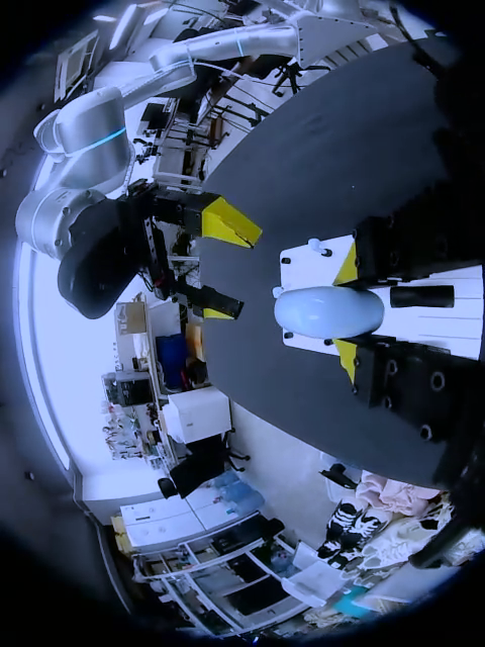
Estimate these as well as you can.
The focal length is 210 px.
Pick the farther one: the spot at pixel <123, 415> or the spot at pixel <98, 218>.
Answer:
The spot at pixel <123, 415>.
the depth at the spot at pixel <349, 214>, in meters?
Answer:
0.25 m.
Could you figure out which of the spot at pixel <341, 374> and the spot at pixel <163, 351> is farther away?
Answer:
The spot at pixel <163, 351>.
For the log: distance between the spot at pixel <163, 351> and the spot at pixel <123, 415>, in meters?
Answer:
1.26 m.
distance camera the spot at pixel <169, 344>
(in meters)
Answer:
2.62 m.
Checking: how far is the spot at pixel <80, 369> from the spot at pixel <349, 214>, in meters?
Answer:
3.32 m.
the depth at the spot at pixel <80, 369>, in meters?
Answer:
2.14 m.
